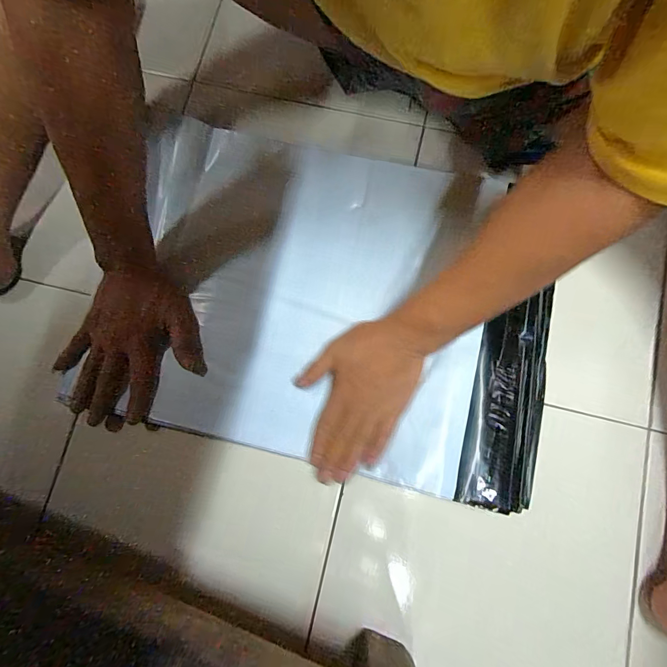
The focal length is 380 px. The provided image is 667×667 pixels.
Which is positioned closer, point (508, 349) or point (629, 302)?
point (508, 349)

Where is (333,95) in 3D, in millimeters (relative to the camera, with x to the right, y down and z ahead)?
(0, -296, 471)

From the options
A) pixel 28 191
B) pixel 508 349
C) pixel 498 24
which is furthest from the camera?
pixel 28 191

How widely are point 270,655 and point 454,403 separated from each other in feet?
0.95

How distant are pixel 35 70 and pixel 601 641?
831 millimetres

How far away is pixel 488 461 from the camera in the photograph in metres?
0.37

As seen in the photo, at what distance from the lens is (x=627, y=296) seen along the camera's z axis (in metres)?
0.45

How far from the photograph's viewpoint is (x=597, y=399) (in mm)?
452

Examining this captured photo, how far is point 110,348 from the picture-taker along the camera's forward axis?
403mm

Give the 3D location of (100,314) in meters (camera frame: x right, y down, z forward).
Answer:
(-0.248, -0.020, 0.404)

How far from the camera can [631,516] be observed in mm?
394

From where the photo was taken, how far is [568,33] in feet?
0.68

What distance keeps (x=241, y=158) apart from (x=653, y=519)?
23.62 inches

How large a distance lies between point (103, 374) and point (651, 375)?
58.8 centimetres

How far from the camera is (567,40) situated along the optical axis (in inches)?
8.31

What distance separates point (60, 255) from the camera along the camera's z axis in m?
0.45

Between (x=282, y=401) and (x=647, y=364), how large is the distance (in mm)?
400

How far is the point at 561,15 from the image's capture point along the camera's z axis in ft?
0.65

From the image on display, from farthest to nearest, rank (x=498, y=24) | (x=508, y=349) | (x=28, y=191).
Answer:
(x=28, y=191), (x=508, y=349), (x=498, y=24)

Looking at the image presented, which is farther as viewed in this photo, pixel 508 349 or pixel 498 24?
pixel 508 349

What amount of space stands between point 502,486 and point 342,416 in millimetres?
165

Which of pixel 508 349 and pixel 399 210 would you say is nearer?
pixel 508 349

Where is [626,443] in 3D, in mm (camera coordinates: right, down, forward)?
(322, 121, 416)
